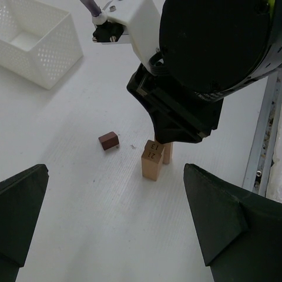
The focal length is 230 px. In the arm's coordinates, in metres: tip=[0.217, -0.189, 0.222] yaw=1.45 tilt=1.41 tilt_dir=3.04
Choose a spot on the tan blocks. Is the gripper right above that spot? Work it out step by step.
Tan blocks: at (151, 159)
Spot straight below the gripper: (135, 228)
Gap right in the picture ≈ 0.027 m
Gap up in the picture ≈ 0.073 m
Picture right, in the arm's axes = (cos(yaw), sin(yaw)) = (cos(1.45), sin(1.45)) = (0.121, 0.993)
Picture up, in the arm's axes = (-sin(yaw), cos(yaw)) = (-0.993, 0.121)
Move = gap right × picture right + gap up × picture up = 0.027 × (0.121, 0.993) + 0.073 × (-0.993, 0.121) = (-0.069, 0.036) m
Target = tip + move = (0.217, -0.189) + (-0.069, 0.036) = (0.148, -0.153) m
Distance to move = √((-0.069)² + 0.036²) = 0.078 m
Lined up (within 0.02 m)? 0.078 ≥ 0.02, so no
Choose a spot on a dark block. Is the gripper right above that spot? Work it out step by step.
Dark block: at (109, 141)
Spot straight below the gripper: (135, 228)
Gap right in the picture ≈ -0.038 m
Gap up in the picture ≈ 0.135 m
Picture right, in the arm's axes = (cos(yaw), sin(yaw)) = (cos(1.45), sin(1.45)) = (0.121, 0.993)
Picture up, in the arm's axes = (-sin(yaw), cos(yaw)) = (-0.993, 0.121)
Move = gap right × picture right + gap up × picture up = -0.038 × (0.121, 0.993) + 0.135 × (-0.993, 0.121) = (-0.139, -0.021) m
Target = tip + move = (0.217, -0.189) + (-0.139, -0.021) = (0.078, -0.210) m
Distance to move = √((-0.139)² + (-0.021)²) = 0.141 m
Lined up (within 0.02 m)? 0.141 ≥ 0.02, so no
